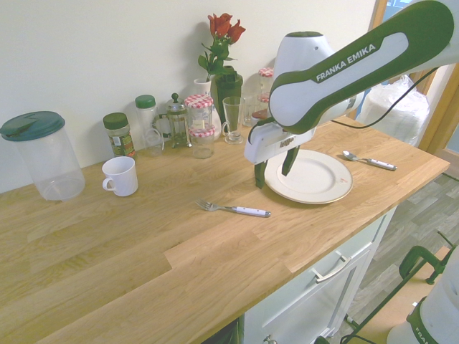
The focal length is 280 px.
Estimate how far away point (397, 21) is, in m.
0.306
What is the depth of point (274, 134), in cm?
58.4
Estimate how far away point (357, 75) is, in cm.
35.0
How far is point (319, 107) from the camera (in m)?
0.399
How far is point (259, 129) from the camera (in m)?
0.569
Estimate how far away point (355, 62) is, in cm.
34.6
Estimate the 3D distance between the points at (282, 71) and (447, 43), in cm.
26.6
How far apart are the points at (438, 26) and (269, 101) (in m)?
0.322
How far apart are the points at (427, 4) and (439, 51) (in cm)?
4.9
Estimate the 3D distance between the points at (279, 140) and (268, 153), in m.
0.037
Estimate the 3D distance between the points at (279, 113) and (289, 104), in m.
0.025
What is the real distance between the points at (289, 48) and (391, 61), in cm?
21.0
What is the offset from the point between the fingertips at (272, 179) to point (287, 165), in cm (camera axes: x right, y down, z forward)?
3.8, -3.5, -0.5
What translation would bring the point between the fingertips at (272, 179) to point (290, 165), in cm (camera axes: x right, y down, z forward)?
4.4, -3.7, -0.7
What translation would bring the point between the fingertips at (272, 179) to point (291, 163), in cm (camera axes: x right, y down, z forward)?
4.5, -4.2, -1.1
